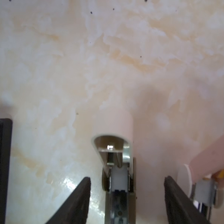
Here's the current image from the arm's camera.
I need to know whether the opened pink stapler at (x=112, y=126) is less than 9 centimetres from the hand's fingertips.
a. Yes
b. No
a
